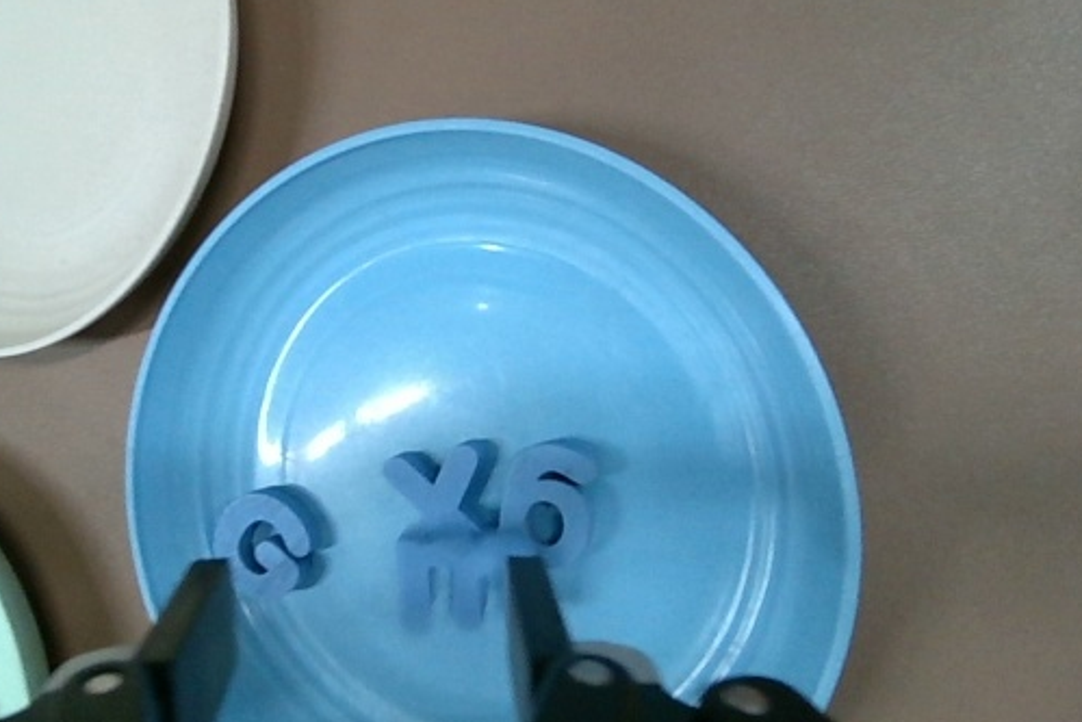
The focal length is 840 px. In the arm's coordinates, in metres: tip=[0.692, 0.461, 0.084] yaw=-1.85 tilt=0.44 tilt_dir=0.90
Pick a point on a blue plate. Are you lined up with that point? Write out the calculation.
Blue plate: pixel (677, 350)
Spot straight below the gripper: (488, 516)
Error right in the image ≈ 0.051 m
Error up in the image ≈ 0.046 m
Image right, in the arm's axes = (cos(yaw), sin(yaw)) = (cos(-1.85), sin(-1.85)) = (-0.276, -0.961)
Image up, in the arm's axes = (-sin(yaw), cos(yaw)) = (0.961, -0.276)
Move = error right · image right + error up · image up = 0.051 · (-0.276, -0.961) + 0.046 · (0.961, -0.276) = (0.030, -0.062) m
New position = tip + move = (0.692, 0.461) + (0.030, -0.062) = (0.722, 0.399) m
Distance to move = √(0.030² + (-0.062)²) = 0.069 m
Lined up (within 0.02 m)? 0.069 ≥ 0.02, so no
